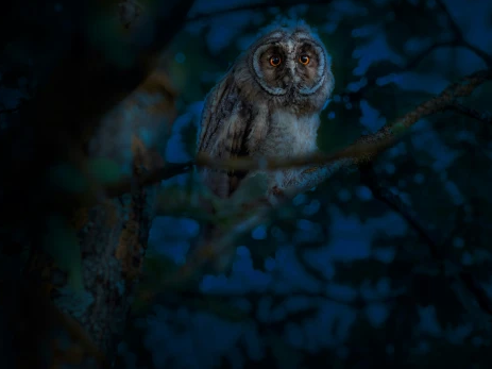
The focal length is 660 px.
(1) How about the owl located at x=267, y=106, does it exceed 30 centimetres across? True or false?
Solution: False.
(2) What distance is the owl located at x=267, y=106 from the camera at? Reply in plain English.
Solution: The scene depth at the owl located at x=267, y=106 is 81 centimetres.
